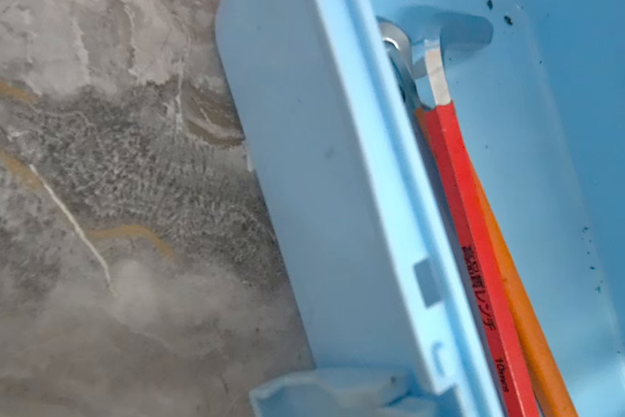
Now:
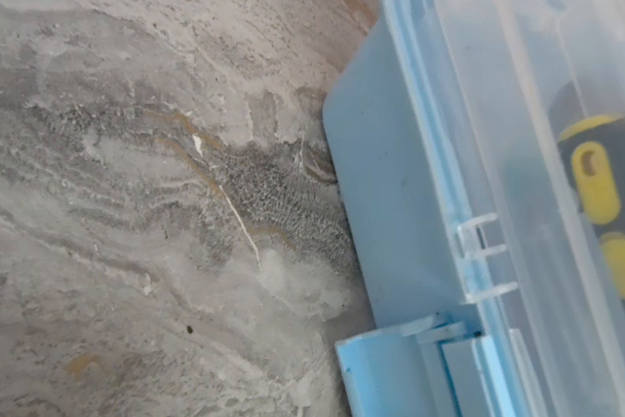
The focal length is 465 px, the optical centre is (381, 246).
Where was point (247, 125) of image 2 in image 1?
[77, 58]
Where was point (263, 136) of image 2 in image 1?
[108, 75]
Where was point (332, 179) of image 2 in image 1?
[235, 137]
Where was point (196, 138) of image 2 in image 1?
out of view
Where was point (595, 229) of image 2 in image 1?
moved
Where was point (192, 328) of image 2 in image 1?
out of view
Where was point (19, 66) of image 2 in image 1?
out of view
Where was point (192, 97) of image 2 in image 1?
out of view
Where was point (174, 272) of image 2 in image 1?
out of view
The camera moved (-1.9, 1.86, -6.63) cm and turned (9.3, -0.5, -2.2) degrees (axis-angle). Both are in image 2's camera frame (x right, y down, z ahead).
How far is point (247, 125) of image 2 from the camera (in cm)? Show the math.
Match in image 1: (77, 58)
Lens distortion: small, but non-square pixels can throw off triangulation
Estimated depth ≈ 19.0 cm
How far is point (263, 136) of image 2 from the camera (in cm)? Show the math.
Match in image 1: (108, 75)
Lens distortion: small, but non-square pixels can throw off triangulation
Estimated depth ≈ 19.2 cm
